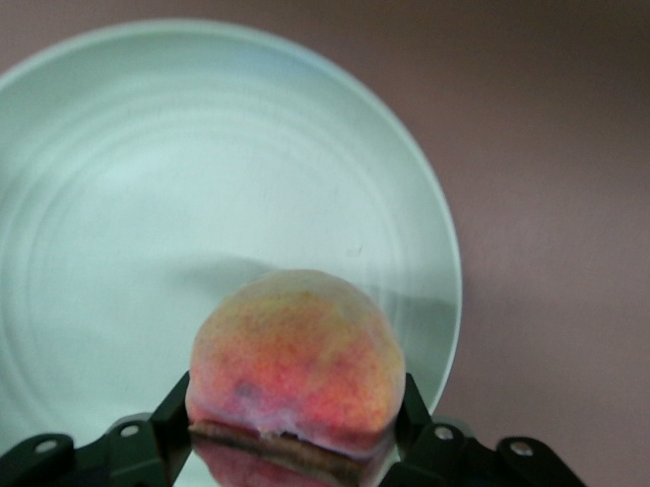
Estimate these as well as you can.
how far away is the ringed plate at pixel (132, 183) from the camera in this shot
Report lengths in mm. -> 183mm
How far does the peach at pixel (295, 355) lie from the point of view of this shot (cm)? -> 10.8cm
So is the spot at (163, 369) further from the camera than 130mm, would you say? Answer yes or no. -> yes
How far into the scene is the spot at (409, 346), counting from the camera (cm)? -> 19.5cm
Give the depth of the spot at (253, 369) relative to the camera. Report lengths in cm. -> 10.9cm
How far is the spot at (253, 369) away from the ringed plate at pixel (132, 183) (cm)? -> 12.1cm
